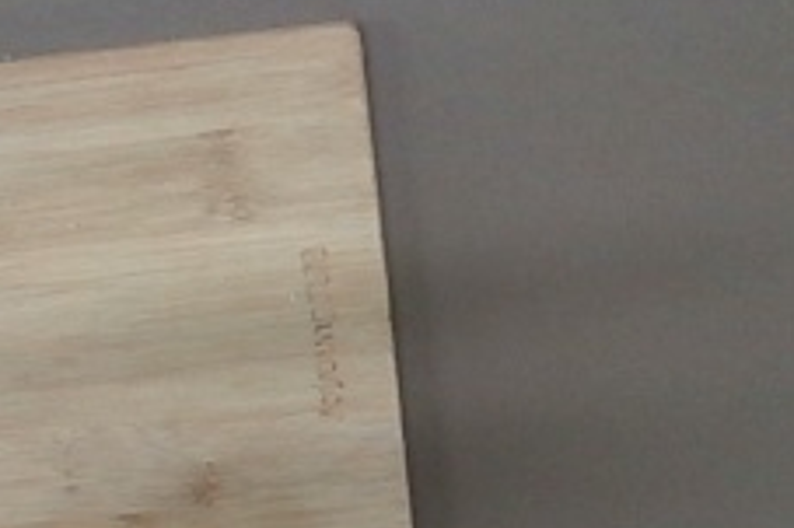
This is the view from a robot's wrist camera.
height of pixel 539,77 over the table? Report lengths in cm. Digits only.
0.0
